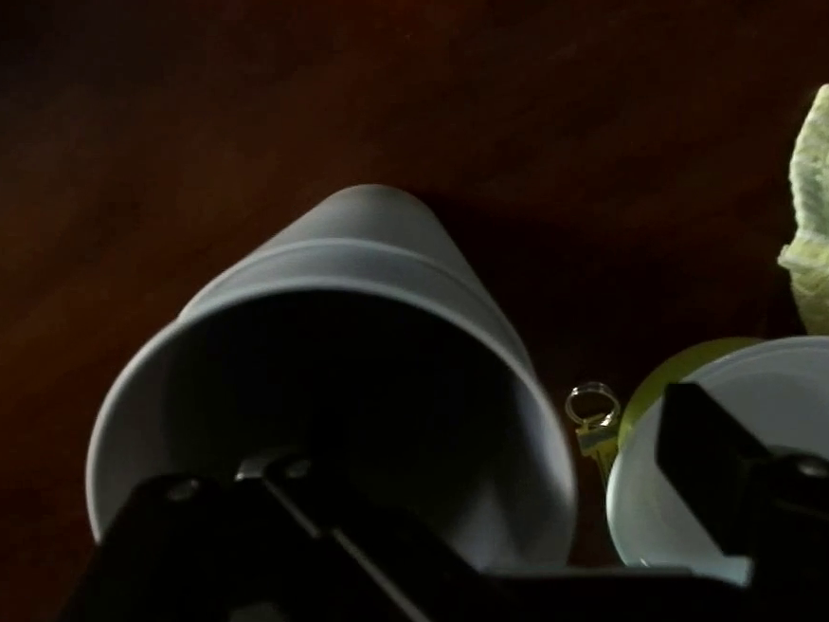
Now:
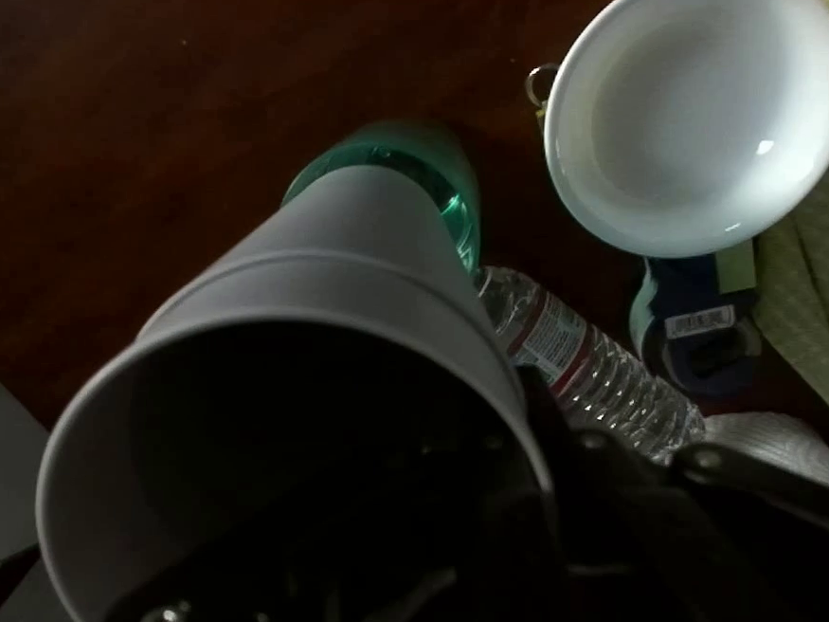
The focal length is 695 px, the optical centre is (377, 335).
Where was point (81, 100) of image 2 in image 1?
[25, 399]
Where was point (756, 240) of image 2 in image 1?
hidden
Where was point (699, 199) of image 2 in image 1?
hidden
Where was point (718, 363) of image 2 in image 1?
out of view
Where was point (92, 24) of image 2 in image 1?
[44, 318]
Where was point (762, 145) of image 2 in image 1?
out of view
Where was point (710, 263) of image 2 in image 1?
hidden
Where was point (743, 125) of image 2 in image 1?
hidden
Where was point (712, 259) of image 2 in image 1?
hidden
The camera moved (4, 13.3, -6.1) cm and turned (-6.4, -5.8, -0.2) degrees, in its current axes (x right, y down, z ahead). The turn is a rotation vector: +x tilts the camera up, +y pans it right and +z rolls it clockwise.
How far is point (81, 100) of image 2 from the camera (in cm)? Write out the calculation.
Same point in image 1: (25, 399)
Lens distortion: small
Corrected for the turn = (25, 399) rotated by (6.4, 5.8, 0.2) degrees = (110, 319)
Disparity in y = 319 − 100 = 219 px
Pixels from centre = 319 − 335 = -16 px
Depth = (focal length × move down − pixels from centre × move ahead) ÷ disparity = (695 × 13.3 − (-16) × (-6.1)) ÷ 219 = (9243.5 − 97.6) ÷ 219 = 9145.9 ÷ 219 = 41.8 cm
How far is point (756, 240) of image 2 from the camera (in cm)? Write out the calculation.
Same point in image 1: hidden, so can't triangulate
Depth by eye ≈ 38.7 cm
